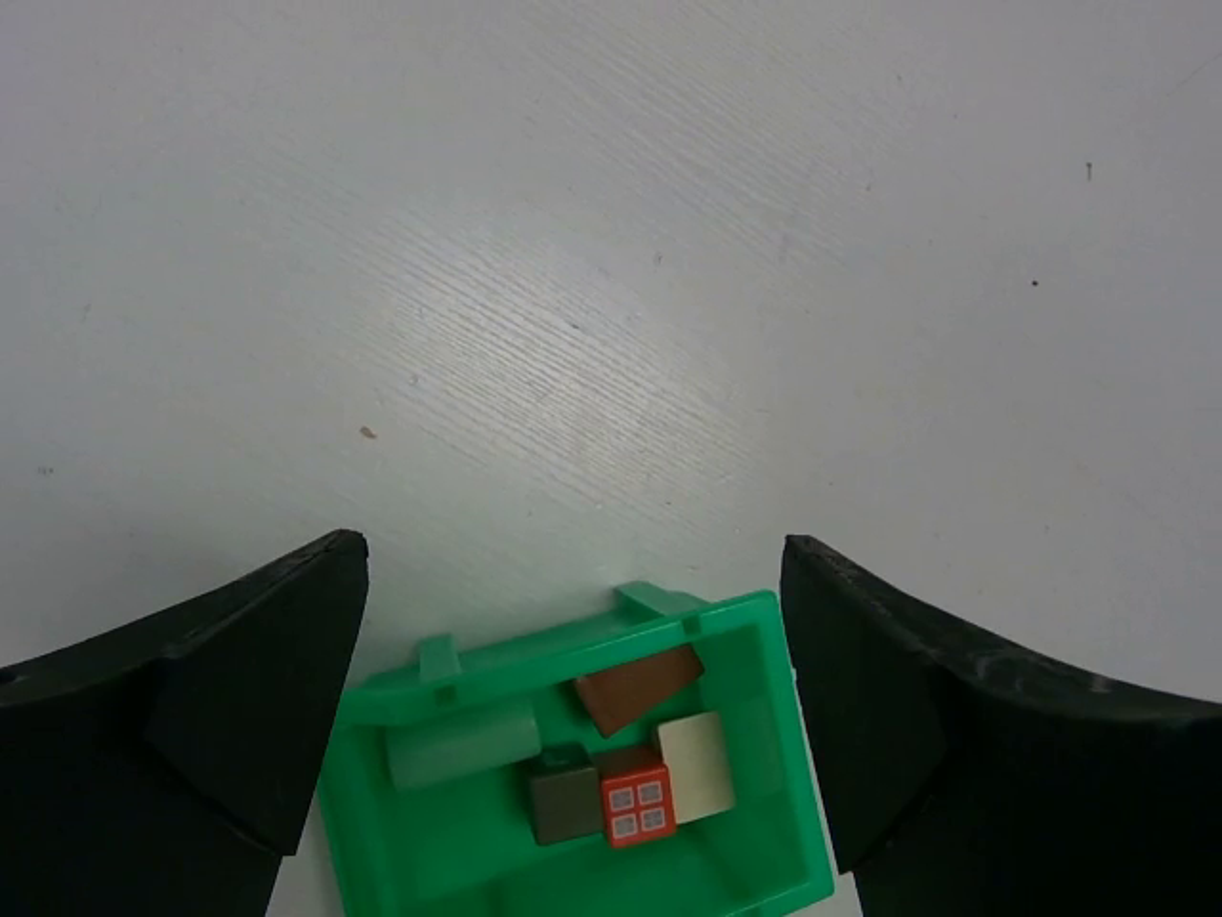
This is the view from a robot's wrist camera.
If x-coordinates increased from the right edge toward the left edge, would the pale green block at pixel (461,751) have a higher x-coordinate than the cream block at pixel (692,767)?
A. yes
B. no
A. yes
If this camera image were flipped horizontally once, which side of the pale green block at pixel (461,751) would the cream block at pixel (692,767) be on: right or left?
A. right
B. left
B. left
